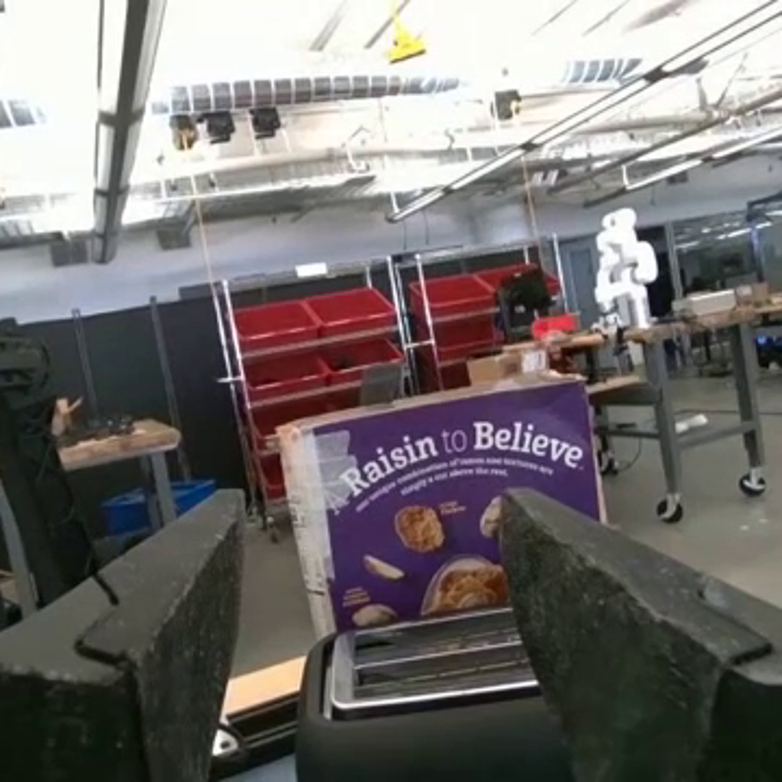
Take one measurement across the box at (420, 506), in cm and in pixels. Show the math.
Physical size ≈ 20.6 cm
Edges: (296, 530), (597, 474)
Apparent size = sqrt((597 - 296)^2 + (530 - 474)^2) = 306 px
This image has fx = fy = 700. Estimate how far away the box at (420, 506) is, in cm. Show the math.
Distance = focal length * physical size / apparent size = 700 * 20.6 / 306 = 47.1 cm
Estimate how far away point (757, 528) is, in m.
2.967
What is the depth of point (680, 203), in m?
5.143
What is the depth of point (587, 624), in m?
0.079
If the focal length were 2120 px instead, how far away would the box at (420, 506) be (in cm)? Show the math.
Distance = focal length * physical size / apparent size = 2120 * 20.6 / 306 = 142.7 cm
